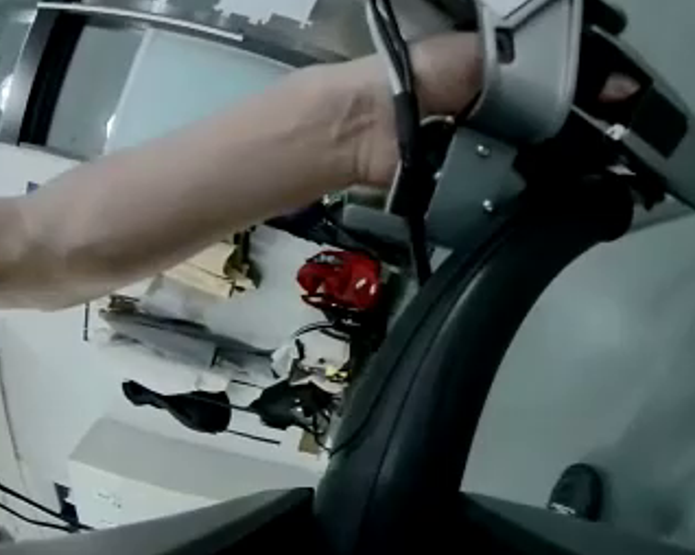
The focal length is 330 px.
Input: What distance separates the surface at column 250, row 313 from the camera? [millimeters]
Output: Approximately 1874mm.
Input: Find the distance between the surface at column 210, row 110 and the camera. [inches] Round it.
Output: 76in from the camera.
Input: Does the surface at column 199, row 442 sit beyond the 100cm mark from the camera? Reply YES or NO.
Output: YES
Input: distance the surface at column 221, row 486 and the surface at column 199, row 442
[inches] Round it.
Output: My estimate is 15in.
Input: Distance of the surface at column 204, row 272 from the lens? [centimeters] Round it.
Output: Its depth is about 127cm.
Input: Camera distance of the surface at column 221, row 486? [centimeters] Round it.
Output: The surface at column 221, row 486 sits about 183cm away.
